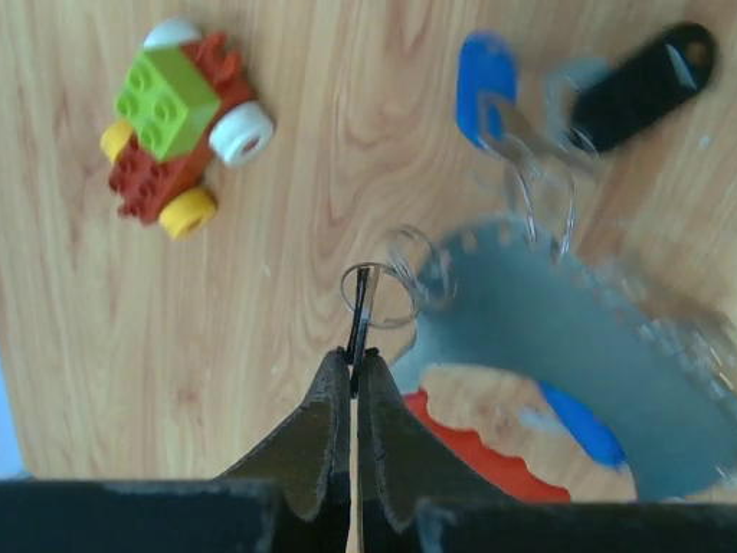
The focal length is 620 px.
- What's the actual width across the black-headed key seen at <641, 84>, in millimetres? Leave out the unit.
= 21
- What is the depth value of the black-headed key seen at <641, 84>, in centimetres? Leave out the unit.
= 18.3
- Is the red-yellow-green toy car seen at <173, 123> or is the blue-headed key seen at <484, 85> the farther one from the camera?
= red-yellow-green toy car
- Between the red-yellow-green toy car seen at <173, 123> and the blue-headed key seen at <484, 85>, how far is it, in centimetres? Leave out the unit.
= 12.1
